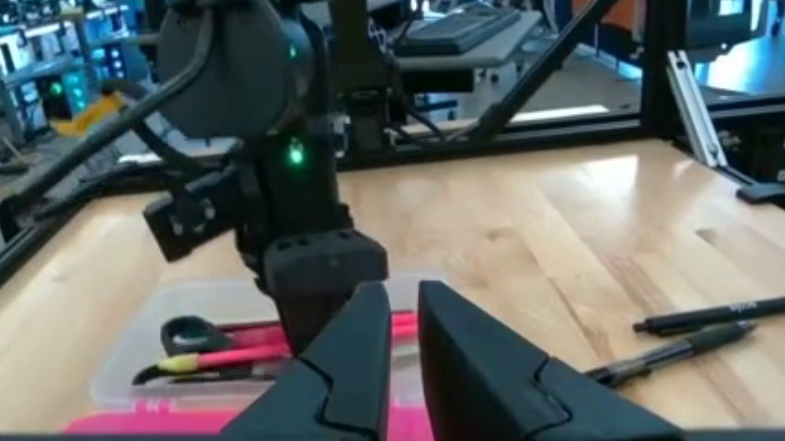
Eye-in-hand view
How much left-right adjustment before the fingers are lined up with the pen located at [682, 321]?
Right: 8.4 in
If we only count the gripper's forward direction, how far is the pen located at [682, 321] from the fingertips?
Around 9.5 in
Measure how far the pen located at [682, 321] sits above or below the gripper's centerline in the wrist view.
Down: 6.1 in
